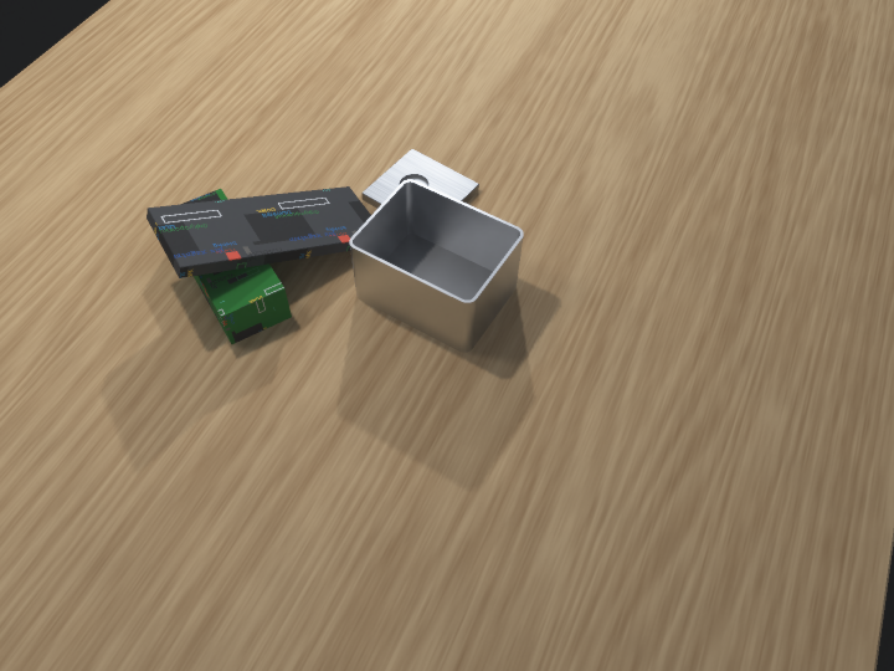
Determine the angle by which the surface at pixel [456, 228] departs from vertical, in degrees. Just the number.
0
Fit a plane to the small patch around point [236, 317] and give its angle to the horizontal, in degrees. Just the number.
89
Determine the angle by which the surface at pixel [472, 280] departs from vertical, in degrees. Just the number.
90
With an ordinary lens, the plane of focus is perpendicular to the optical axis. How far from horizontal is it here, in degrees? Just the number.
35
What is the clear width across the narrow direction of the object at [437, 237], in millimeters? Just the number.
82
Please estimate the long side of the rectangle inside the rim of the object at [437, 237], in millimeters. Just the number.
107
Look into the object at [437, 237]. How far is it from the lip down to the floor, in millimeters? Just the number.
63
